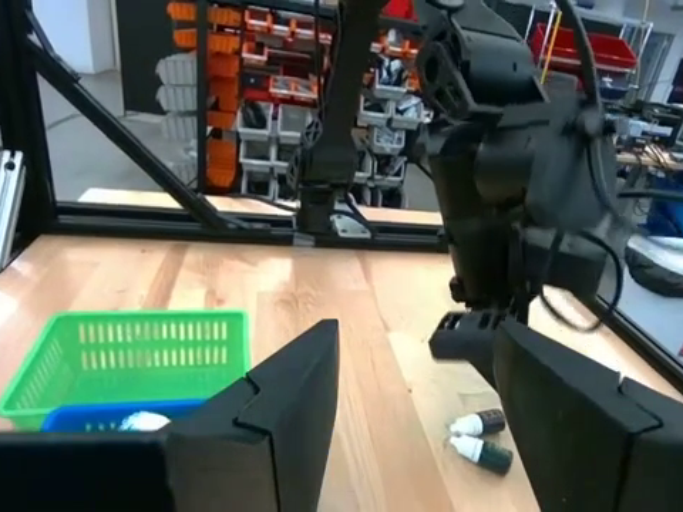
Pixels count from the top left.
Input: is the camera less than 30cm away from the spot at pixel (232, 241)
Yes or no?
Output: No
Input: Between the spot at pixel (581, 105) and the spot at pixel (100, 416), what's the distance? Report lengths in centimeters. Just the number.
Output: 33.9
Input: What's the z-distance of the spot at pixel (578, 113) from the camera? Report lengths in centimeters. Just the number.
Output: 24.0
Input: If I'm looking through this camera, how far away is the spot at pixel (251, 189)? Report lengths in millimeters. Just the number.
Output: 2376
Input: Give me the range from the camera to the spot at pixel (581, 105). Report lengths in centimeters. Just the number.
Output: 24.2
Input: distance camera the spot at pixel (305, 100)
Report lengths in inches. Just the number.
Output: 85.9
